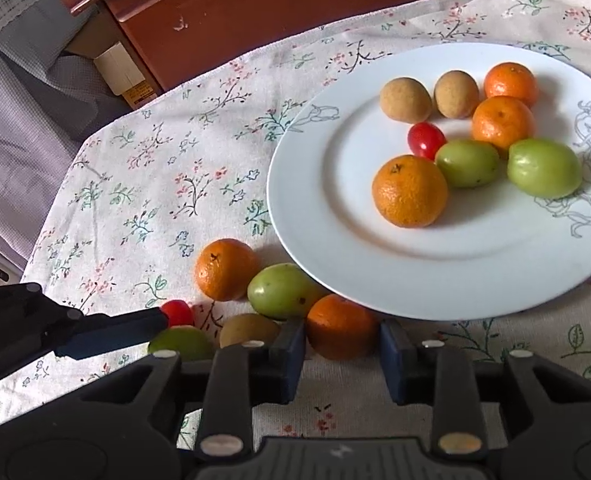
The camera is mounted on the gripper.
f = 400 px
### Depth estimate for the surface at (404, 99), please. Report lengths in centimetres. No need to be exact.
21

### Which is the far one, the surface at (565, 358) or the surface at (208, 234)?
surface at (208, 234)

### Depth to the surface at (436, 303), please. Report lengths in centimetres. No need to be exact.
15

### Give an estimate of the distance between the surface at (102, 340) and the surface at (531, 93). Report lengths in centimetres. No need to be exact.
26

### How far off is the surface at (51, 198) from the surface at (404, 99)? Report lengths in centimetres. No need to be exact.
59

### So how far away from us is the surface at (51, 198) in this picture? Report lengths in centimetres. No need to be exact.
58

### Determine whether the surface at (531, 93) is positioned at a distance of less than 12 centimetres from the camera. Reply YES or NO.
NO

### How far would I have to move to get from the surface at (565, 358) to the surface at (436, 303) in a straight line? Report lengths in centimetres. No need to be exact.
6

